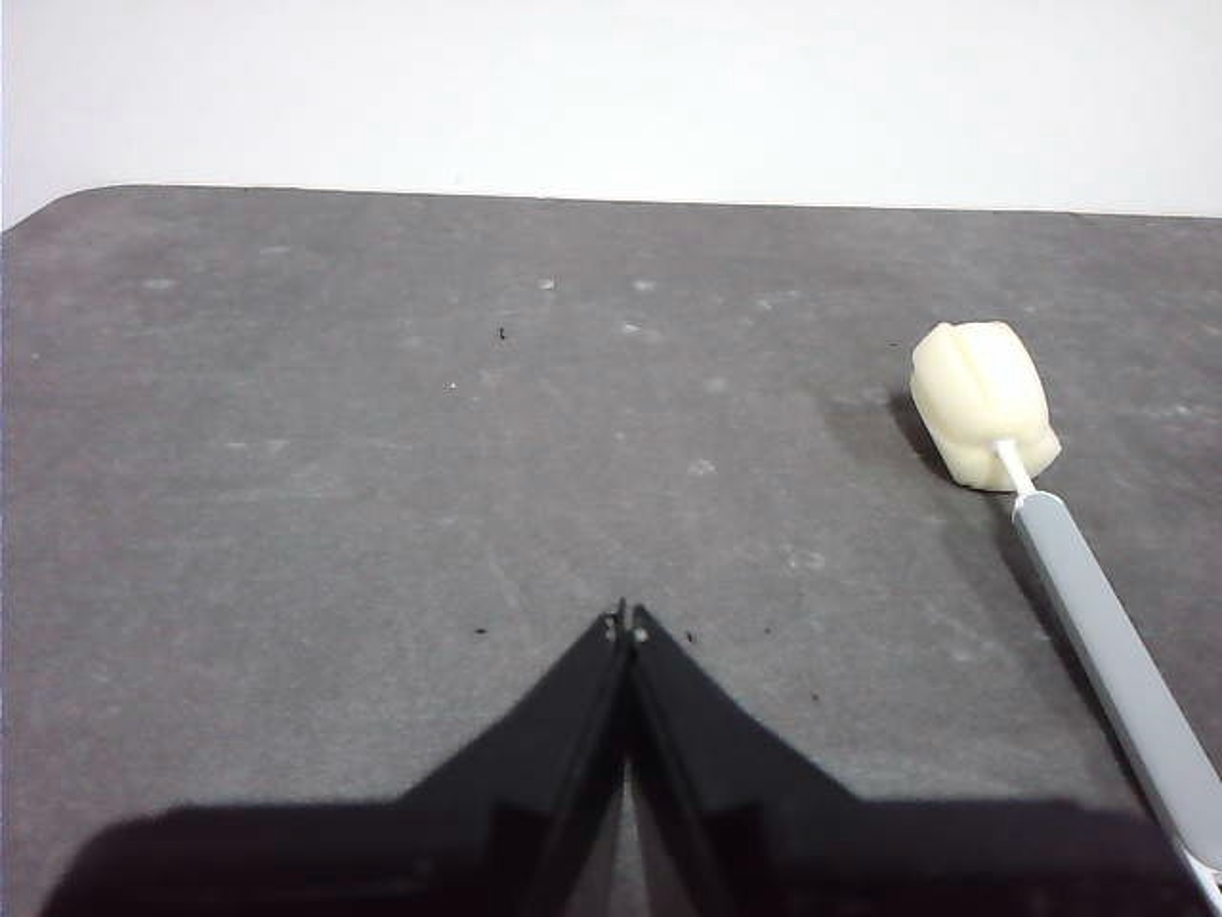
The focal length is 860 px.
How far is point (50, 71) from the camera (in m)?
0.634
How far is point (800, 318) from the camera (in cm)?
54.2
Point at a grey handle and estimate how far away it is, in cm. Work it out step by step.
Location: (1169, 759)
Endpoints: (1097, 696), (1154, 665)
Span in the image = √((1154 − 1097)² + (696 − 665)²) = 65 px
Physical span ≈ 2.0 cm
Distance = focal length × physical span ÷ span in the image = 860 × 2.0 ÷ 65 = 26.5 cm
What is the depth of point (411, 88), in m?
0.663
